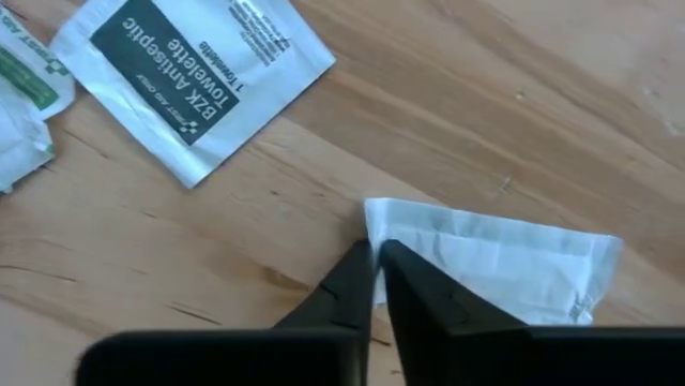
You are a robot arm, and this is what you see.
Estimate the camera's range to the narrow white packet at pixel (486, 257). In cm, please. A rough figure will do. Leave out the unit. 11
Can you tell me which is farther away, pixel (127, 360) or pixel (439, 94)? pixel (439, 94)
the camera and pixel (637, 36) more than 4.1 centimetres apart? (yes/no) Yes.
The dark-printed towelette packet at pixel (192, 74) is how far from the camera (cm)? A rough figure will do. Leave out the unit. 9
